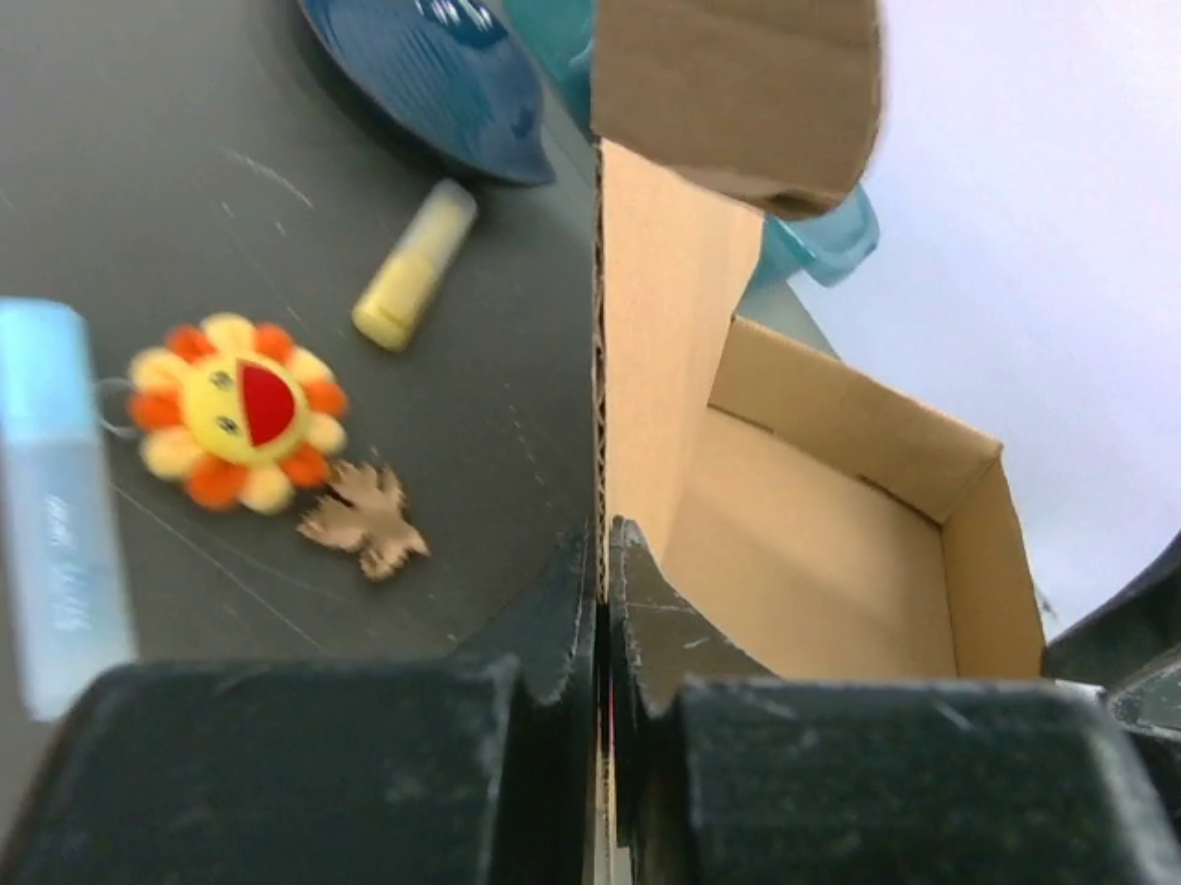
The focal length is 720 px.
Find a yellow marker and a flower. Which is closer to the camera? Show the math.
Yellow marker: pixel (388, 314), depth ≈ 30.0 cm
Flower: pixel (235, 406), depth ≈ 23.1 cm
Depths: 23.1 < 30.0
Closer to the camera: flower
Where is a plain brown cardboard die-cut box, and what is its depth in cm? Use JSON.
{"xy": [831, 517], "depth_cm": 44.6}
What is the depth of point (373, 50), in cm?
37.9
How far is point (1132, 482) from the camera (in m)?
0.62
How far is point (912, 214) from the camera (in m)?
0.64
